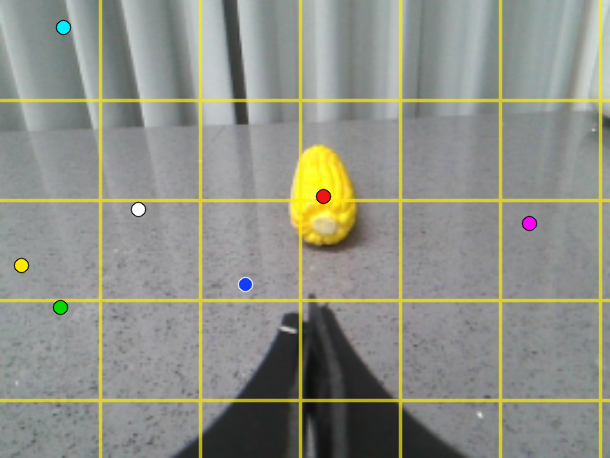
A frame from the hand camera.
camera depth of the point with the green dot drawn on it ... 0.301 meters
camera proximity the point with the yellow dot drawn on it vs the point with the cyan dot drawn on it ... the point with the yellow dot drawn on it
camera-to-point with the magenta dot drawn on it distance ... 0.382 meters
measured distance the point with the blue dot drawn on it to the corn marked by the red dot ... 0.088 meters
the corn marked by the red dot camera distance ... 0.347 meters
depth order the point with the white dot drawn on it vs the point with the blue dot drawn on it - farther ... the point with the white dot drawn on it
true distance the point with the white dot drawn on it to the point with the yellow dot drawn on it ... 0.115 meters
